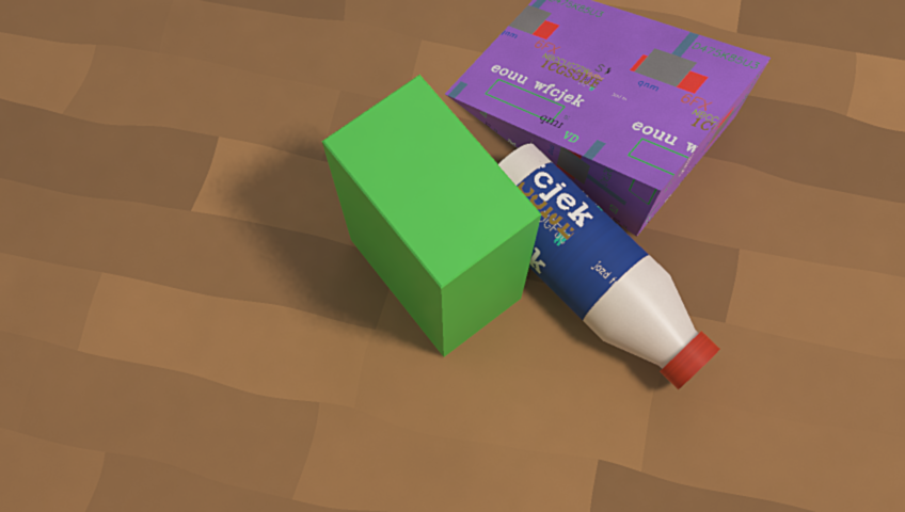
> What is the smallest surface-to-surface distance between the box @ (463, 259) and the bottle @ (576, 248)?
0.2 inches.
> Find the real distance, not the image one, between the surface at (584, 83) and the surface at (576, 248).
4.1 inches.
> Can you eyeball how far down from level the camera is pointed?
71 degrees.
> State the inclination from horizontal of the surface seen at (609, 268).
7 degrees.
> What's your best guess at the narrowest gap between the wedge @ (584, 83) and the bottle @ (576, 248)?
0.2 inches.
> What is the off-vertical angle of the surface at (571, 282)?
37 degrees.
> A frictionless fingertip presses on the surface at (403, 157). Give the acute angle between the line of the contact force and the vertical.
0 degrees.
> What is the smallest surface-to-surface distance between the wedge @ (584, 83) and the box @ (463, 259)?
2.0 inches.
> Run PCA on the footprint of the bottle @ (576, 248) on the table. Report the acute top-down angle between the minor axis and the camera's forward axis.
47 degrees.
